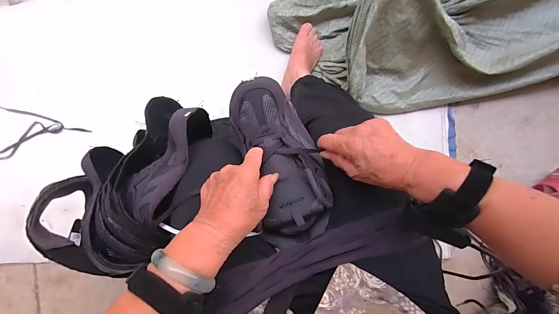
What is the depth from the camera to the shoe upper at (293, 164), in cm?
40.0
